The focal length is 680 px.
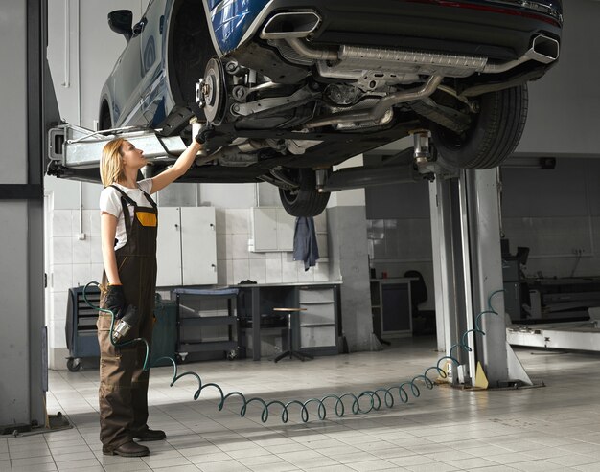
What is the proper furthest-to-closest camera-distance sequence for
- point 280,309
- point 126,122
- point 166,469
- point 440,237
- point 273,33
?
point 280,309 > point 440,237 > point 126,122 > point 166,469 > point 273,33

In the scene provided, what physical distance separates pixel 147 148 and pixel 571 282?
9050mm

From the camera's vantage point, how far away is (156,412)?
4559 millimetres

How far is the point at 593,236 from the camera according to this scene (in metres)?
13.7

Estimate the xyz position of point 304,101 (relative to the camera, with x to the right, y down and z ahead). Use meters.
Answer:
(0.02, -0.61, 3.07)

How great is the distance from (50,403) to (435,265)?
205 inches

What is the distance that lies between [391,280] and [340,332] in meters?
1.95

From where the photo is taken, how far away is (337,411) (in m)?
4.27

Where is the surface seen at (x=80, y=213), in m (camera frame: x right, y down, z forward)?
(-2.63, -0.26, 8.16)

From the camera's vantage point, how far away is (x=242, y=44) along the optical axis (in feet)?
8.21

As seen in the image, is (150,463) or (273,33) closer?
(273,33)

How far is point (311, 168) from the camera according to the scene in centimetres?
495

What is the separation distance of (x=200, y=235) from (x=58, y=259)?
5.54ft

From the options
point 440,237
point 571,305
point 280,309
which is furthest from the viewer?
point 571,305

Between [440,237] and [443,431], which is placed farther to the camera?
[440,237]

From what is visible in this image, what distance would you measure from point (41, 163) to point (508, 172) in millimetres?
10885

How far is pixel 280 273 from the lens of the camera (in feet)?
29.5

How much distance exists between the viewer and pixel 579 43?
776 cm

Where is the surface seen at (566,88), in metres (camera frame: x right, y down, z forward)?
(2.99, -1.65, 7.65)

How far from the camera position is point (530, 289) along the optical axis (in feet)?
33.8

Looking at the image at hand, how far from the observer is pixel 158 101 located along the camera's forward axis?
3604mm

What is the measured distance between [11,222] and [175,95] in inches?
54.7

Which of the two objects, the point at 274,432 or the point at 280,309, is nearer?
the point at 274,432
